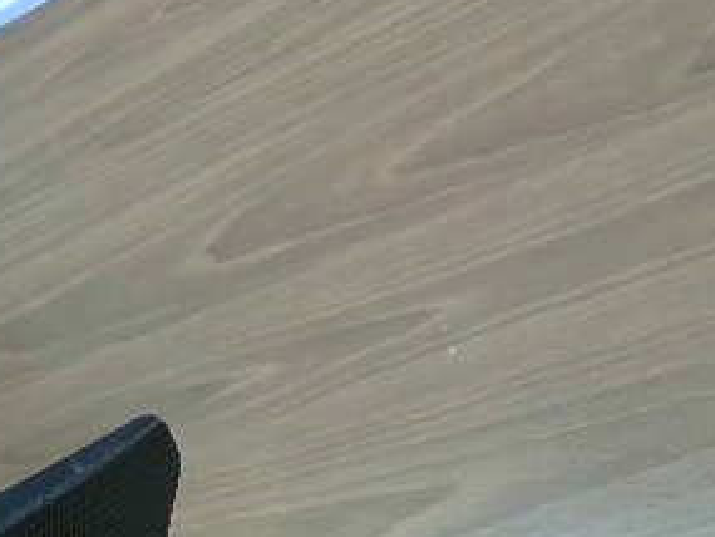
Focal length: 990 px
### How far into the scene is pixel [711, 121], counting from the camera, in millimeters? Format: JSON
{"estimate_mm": 348}

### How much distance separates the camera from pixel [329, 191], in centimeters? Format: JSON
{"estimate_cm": 45.1}

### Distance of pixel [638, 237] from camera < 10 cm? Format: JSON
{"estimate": false}

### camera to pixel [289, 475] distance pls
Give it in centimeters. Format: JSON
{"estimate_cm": 40.7}

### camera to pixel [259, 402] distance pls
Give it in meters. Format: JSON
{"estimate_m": 0.431}

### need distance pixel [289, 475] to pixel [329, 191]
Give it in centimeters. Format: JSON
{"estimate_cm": 12.8}

